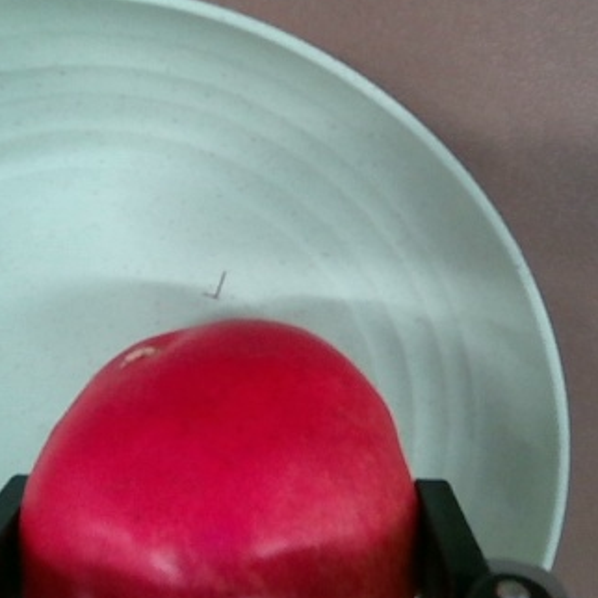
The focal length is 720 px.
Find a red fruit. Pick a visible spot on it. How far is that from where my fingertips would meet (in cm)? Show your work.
Where the fingertips would meet: pixel (236, 504), depth ~ 16.4 cm
Red fruit: pixel (218, 519), depth ~ 11.2 cm
Forward = object depth - fingertip depth = 11.2 - 16.4 = -5.2 cm
Right of the fingertips ~ 0.1 cm
Down from the fingertips ~ -1.6 cm
Total distance = sqrt(forward**2 + right**2 + down**2) = sqrt((-5.2)**2 + 0.1**2 + (-1.6)**2) = 5.4 cm
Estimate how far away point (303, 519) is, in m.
0.115
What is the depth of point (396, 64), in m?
0.172
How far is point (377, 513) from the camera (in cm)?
12.2
